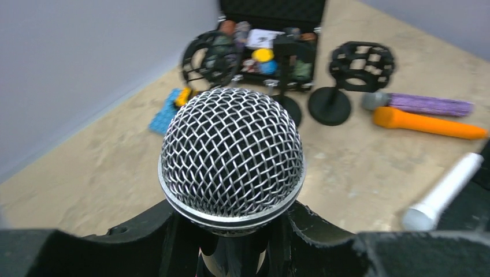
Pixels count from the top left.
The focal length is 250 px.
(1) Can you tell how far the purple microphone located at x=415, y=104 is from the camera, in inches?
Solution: around 22.1 in
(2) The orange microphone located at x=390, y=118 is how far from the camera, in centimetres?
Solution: around 54.0 cm
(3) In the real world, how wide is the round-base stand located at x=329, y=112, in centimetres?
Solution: around 10.3 cm
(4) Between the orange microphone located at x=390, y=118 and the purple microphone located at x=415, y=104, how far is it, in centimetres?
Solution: around 8.3 cm
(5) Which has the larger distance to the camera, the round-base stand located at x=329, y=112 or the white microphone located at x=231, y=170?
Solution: the round-base stand
